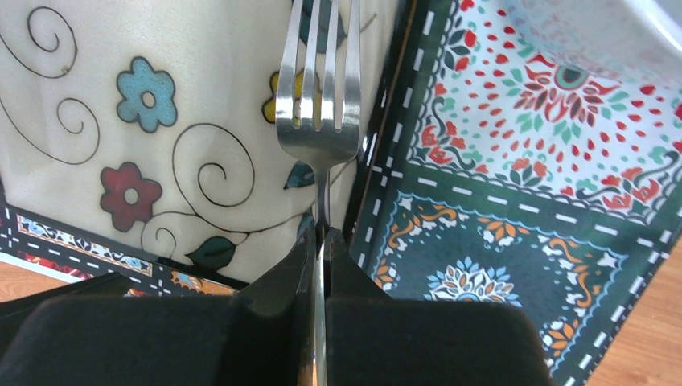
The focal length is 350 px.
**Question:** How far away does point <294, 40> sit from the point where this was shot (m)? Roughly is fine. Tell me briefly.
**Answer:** About 0.12 meters from the camera.

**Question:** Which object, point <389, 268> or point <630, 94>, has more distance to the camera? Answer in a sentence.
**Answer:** The farther one is point <389, 268>.

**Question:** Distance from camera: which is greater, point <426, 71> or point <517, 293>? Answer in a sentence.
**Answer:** Point <517, 293> is more distant.

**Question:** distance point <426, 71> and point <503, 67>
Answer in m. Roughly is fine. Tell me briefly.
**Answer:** Looks like 0.03 meters.

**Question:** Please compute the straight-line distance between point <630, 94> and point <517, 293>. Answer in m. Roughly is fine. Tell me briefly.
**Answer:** Somewhere around 0.10 meters.

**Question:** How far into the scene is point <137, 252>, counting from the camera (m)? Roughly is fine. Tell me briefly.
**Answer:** Depth: 0.20 meters.

